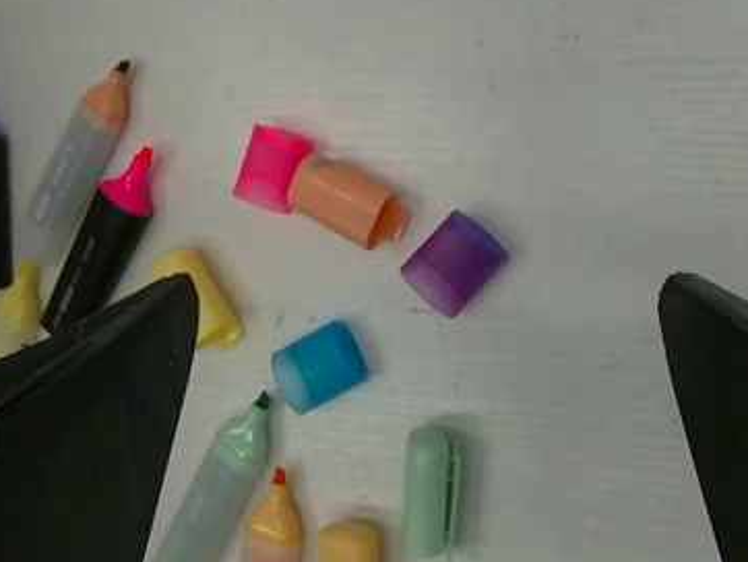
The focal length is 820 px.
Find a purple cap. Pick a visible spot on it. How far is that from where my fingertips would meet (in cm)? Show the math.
Where the fingertips would meet: pixel (426, 261), depth ≈ 14.9 cm
Purple cap: pixel (461, 255), depth ≈ 28.3 cm
Ahead = object depth - fingertip depth = 28.3 - 14.9 = 13.4 cm
Right of the fingertips ≈ 1.1 cm
Down from the fingertips ≈ 1.4 cm
Distance = √(ahead² + right² + down²) = √(13.4² + 1.1² + 1.4²) = 13.5 cm
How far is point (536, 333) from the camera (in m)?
0.288
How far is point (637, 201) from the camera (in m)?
0.276
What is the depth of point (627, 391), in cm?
27.5
